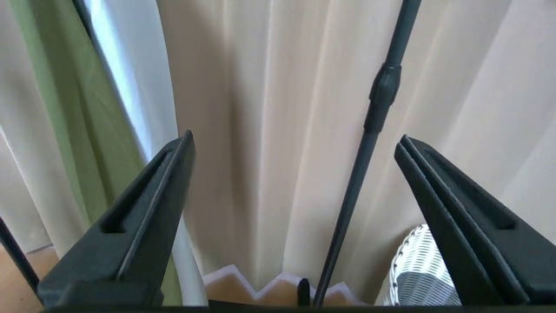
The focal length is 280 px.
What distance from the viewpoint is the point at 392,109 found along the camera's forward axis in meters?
0.620

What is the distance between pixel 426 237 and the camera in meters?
0.705

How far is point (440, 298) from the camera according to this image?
0.713 metres

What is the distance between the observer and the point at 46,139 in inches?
24.51

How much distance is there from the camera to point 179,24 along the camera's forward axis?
0.510 metres

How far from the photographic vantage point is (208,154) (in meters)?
0.700

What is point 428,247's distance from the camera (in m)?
0.710

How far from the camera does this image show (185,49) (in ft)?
1.763

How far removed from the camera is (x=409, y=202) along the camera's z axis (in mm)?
730
